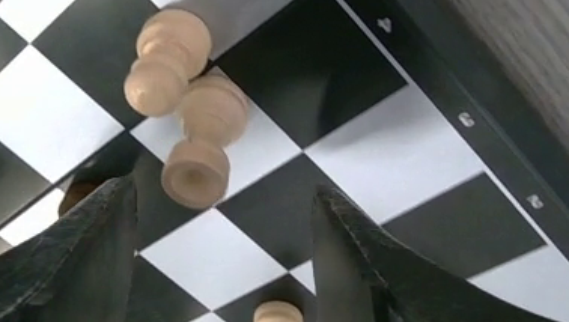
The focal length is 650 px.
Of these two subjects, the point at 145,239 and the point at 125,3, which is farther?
the point at 145,239

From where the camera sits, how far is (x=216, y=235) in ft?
0.61

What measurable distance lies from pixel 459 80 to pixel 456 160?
2.3 cm

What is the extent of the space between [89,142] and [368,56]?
7.6 cm

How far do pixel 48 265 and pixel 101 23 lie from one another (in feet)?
0.24

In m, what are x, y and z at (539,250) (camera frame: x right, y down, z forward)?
(0.068, 0.024, 0.181)

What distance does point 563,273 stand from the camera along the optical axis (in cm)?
18.5

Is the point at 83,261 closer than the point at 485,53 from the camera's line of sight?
Yes

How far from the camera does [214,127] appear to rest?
0.14 m

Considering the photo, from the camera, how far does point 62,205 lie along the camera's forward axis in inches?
6.93

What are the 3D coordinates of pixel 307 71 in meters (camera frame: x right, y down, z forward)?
(0.005, -0.021, 0.152)

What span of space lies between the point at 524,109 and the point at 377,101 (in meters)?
0.04

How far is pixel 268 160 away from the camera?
169 millimetres

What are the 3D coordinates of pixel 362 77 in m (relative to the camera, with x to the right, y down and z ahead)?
(0.018, -0.019, 0.152)

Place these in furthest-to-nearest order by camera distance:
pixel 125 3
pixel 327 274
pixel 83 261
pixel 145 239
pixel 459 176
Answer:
pixel 145 239 > pixel 459 176 > pixel 125 3 > pixel 327 274 > pixel 83 261

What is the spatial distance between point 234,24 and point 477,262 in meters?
0.10

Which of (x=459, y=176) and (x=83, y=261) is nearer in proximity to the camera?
(x=83, y=261)

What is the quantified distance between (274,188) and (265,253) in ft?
0.08

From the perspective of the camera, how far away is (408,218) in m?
0.18

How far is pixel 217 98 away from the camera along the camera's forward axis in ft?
0.49

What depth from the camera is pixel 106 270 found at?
109 millimetres

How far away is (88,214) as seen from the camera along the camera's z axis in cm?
11.6

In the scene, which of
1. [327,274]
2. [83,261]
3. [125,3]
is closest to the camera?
[83,261]
